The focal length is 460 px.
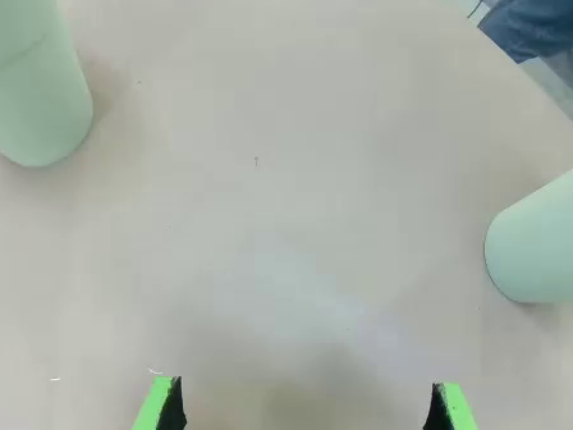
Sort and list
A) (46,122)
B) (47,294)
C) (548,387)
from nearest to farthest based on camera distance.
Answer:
(46,122) < (47,294) < (548,387)

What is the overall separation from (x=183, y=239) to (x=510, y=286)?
0.205m

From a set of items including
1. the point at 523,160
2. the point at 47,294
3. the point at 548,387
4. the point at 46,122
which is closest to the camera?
the point at 46,122

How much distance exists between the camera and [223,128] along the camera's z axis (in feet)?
0.916

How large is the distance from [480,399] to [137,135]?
0.905ft

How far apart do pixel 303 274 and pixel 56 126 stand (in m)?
0.162

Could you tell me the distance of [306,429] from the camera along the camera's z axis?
246 millimetres

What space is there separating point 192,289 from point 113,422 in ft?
0.299

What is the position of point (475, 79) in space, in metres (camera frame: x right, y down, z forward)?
(0.142, -0.103, 0.318)

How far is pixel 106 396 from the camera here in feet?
0.767

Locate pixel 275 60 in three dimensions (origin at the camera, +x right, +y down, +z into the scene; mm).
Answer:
(-7, -103, 296)

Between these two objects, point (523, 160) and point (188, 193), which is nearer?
point (188, 193)

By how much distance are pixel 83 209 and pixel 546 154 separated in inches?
12.94

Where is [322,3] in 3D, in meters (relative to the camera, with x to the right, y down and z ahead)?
(0.027, -0.155, 0.313)

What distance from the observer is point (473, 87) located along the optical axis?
317mm

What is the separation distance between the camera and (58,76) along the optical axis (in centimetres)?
19.4

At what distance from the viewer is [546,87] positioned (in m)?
1.473

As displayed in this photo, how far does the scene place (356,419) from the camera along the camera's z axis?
25.1 centimetres

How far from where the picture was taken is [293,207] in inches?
10.81

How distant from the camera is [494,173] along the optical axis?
0.302 meters

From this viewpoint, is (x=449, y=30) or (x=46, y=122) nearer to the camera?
(x=46, y=122)

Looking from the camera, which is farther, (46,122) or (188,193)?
(188,193)

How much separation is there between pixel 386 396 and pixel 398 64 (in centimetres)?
22.2
